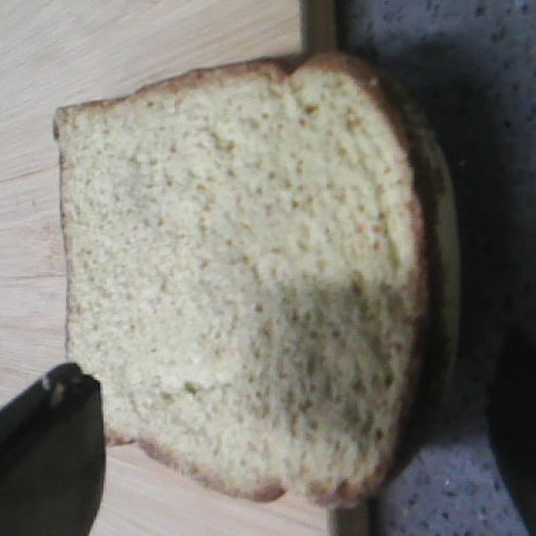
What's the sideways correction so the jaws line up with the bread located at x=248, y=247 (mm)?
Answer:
About 11 mm left, I think.
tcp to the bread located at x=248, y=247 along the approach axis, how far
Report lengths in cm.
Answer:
4.7 cm more.
